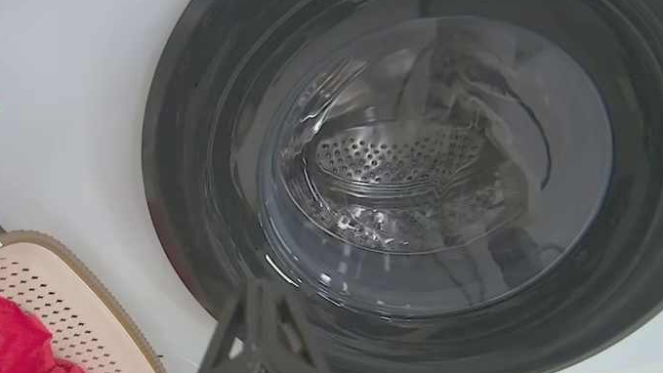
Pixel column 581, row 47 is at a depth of 14.1in.
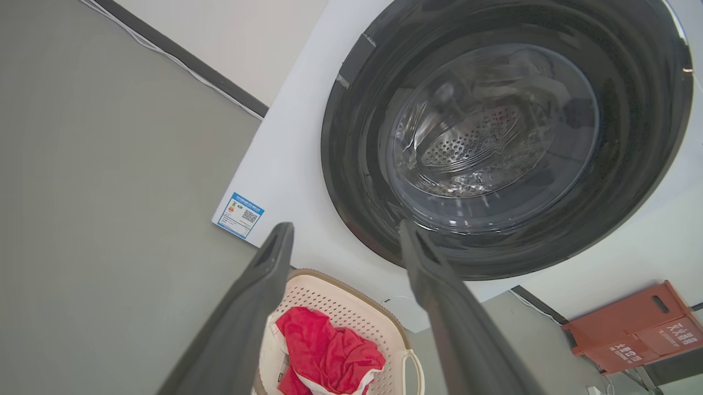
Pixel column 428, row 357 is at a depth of 27.5in.
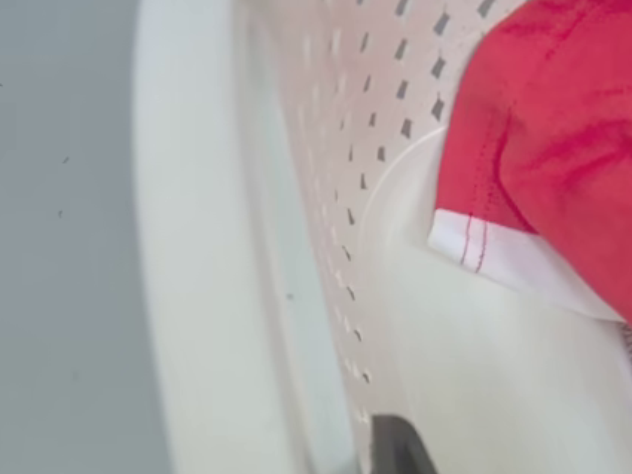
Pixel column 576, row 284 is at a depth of 8.0in.
